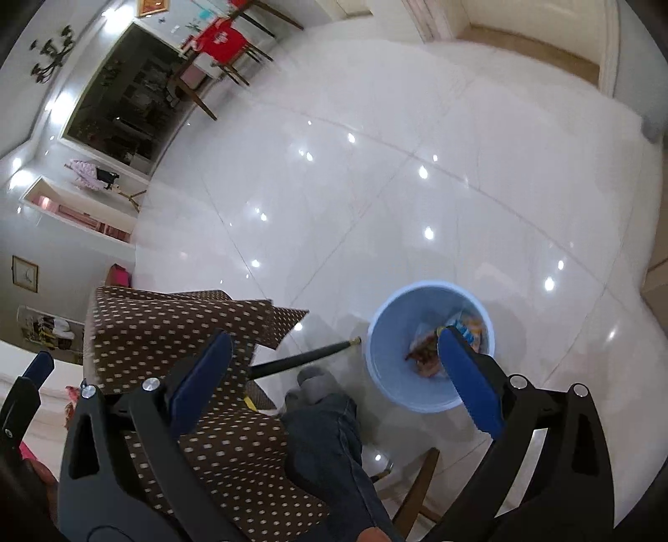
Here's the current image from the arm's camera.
Point (324, 104) — depth?
1.34 m
Point (193, 115) — depth?
3.18 m
Point (279, 51) — depth?
2.19 m
Point (503, 196) — depth?
0.70 m
Point (350, 348) — depth?
0.85 m
Point (305, 124) — depth?
1.37 m
